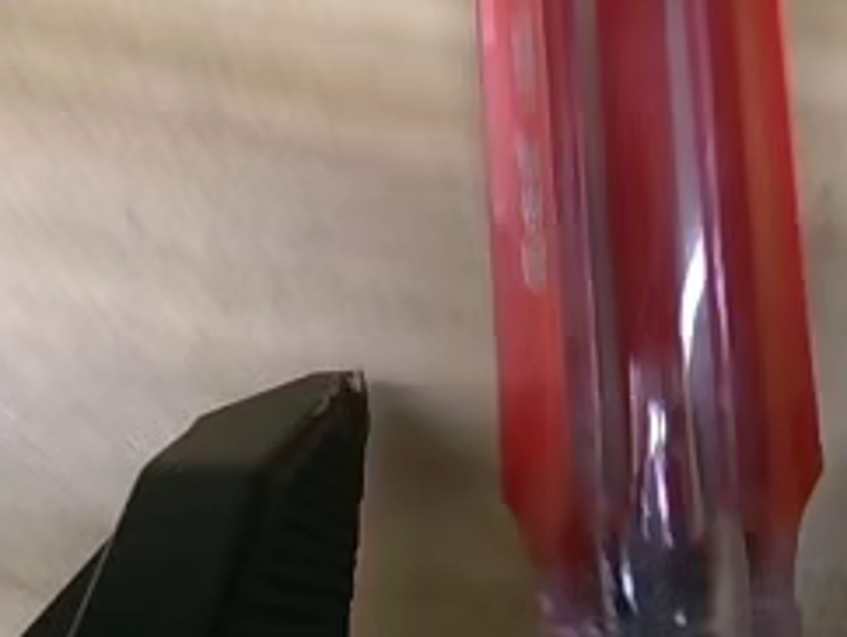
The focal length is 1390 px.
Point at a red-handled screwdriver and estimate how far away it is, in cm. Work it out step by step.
Location: (638, 243)
Opposite edges: (503, 406), (814, 385)
Span in the image = √((814 − 503)² + (406 − 385)²) = 312 px
Real span ≈ 2.2 cm
Distance = focal length × real span ÷ span in the image = 1390 × 2.2 ÷ 312 = 9.8 cm
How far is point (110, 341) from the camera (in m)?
0.110
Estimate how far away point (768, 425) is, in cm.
9.6
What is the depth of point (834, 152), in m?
0.115
